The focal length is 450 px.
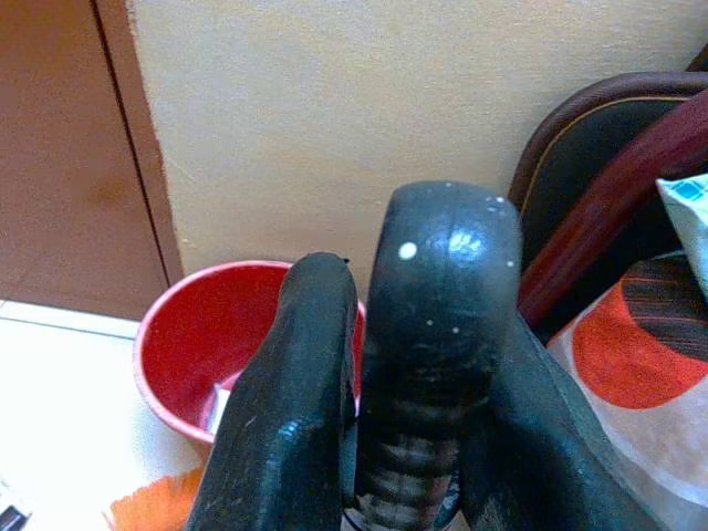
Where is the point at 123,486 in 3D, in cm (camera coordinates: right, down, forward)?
(-36.5, 36.1, 69.9)

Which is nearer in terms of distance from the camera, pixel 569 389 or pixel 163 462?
pixel 569 389

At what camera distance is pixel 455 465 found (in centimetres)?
6.9

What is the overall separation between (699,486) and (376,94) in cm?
41.5

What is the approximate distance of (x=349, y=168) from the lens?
20.64 inches

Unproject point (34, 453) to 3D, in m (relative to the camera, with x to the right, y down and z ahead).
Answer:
(-0.520, 0.318, 0.721)

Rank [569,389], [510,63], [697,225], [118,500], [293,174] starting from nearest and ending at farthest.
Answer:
[569,389] → [697,225] → [510,63] → [293,174] → [118,500]

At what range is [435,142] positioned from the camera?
19.18 inches

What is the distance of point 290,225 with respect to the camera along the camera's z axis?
1.988 ft

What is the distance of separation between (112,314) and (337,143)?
577mm

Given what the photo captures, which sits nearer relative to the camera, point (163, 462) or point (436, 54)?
point (436, 54)

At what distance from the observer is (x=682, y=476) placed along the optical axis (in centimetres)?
31.0

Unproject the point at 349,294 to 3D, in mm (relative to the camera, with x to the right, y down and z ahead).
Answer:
(-1, 7, 81)

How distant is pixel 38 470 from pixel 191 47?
69.6 cm

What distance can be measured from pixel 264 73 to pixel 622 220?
36.2 cm

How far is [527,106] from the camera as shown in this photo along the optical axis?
44.5cm

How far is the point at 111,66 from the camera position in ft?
1.554

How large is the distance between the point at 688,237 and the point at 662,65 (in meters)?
0.175

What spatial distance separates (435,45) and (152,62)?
0.951ft

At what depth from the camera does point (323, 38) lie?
1.378 ft

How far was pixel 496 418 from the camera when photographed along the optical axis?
0.061 m

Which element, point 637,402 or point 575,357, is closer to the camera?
point 637,402

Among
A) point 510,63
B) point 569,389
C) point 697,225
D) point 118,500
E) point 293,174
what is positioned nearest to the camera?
point 569,389
